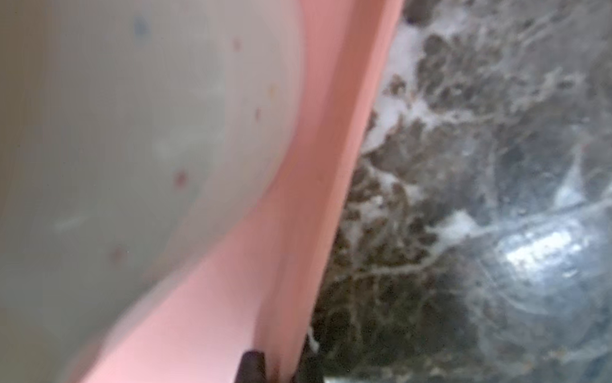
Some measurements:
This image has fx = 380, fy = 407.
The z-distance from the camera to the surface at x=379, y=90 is 3.2 in.
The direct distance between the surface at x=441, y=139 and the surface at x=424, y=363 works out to 1.9 in.
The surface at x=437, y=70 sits 3.1 in from the camera.
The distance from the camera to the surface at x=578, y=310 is 3.4 in.
